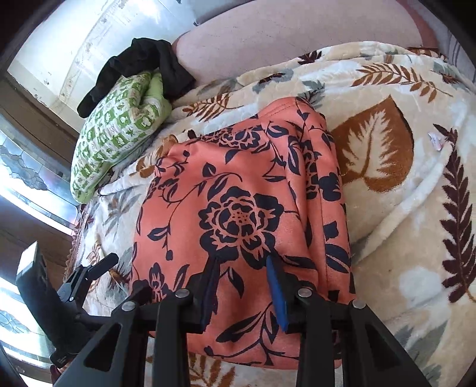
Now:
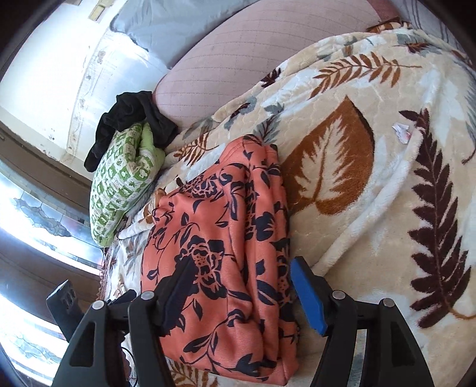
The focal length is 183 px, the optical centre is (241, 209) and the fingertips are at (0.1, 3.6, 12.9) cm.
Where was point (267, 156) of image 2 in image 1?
[321, 121]
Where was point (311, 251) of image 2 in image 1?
[361, 224]
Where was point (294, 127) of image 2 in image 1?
[338, 105]
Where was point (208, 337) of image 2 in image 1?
[255, 318]
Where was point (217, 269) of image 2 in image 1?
[267, 230]
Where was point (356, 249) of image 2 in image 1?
[402, 226]
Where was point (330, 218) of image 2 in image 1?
[378, 195]
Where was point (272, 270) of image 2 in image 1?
[345, 234]
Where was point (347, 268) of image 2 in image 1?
[395, 243]
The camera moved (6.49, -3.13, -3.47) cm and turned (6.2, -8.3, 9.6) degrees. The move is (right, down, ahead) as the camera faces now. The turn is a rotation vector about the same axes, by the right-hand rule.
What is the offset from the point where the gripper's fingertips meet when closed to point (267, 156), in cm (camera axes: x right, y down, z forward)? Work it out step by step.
Match in image 1: (321, 121)
Lens distortion: too large to triangulate
Estimated depth ≈ 20.1 cm
Right of the camera ≈ 3.0 cm
Down from the camera ≈ -6.1 cm
From the fingertips = (right, down, depth) - fingertips = (3.0, -6.1, 20.1) - (0.1, 3.6, 12.9) = (2.9, -9.7, 7.2) cm
Would closing now pinch that exact spot? no
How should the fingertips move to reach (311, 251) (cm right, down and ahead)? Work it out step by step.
Match in image 1: (361, 224)
Lens distortion: too large to triangulate
Estimated depth ≈ 15.6 cm
Right of the camera ≈ 6.4 cm
Down from the camera ≈ 3.9 cm
From the fingertips = (right, down, depth) - fingertips = (6.4, 3.9, 15.6) - (0.1, 3.6, 12.9) = (6.3, 0.3, 2.7) cm
Would closing now pinch that exact spot? no
